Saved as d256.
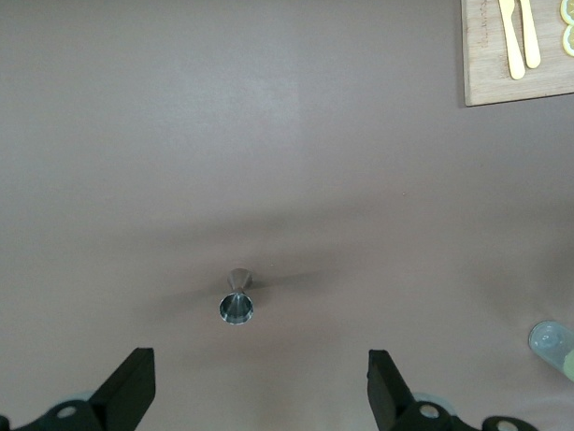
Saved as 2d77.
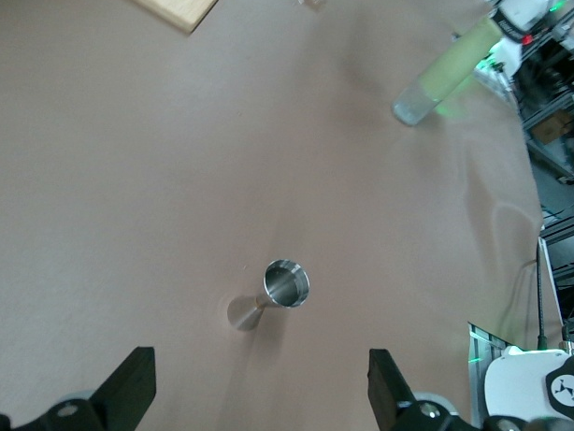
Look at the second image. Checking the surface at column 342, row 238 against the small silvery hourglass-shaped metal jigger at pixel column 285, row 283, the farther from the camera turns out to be the surface at column 342, row 238.
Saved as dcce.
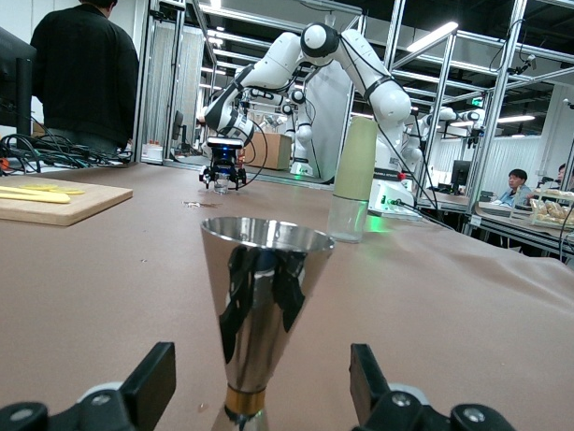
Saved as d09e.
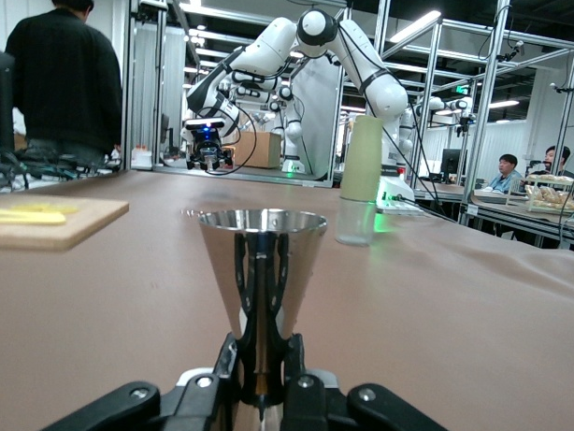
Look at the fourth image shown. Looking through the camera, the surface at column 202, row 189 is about 1308 millimeters away.
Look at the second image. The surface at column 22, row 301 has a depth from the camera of 335 millimeters.
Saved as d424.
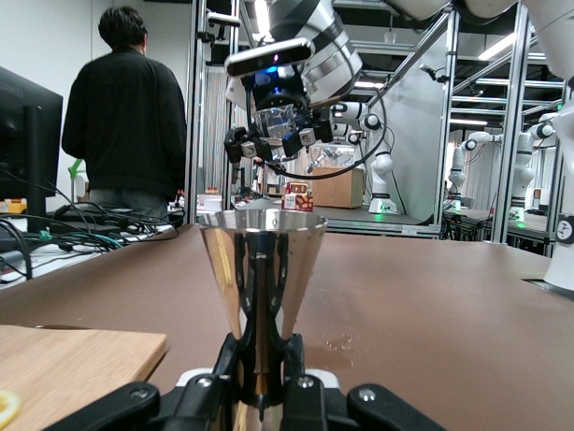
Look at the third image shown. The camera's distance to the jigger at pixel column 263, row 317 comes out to 113 millimeters.
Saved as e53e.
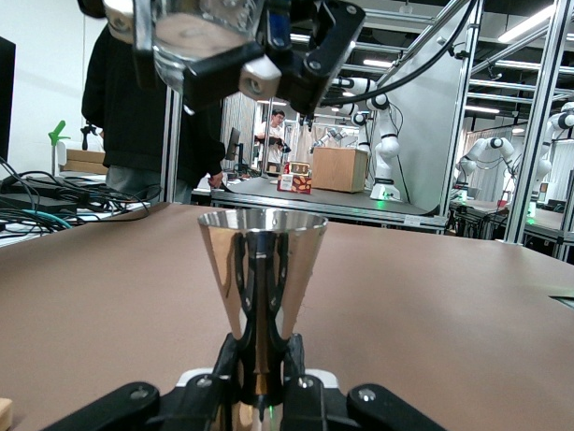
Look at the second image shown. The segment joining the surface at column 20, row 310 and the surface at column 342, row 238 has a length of 402 millimeters.
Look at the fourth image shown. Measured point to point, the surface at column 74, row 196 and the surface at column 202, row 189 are 483 millimeters apart.
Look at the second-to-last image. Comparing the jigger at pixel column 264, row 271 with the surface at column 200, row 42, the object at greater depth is the surface at column 200, row 42.
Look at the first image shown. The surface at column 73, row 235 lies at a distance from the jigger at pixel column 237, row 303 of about 290 millimeters.
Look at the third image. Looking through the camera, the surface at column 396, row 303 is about 406 millimeters away.
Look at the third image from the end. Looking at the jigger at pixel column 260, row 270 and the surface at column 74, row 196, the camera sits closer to the jigger at pixel column 260, row 270.
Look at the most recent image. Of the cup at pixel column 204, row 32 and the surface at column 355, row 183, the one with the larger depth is the surface at column 355, row 183.
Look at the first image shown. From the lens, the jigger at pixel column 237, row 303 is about 531 millimeters away.
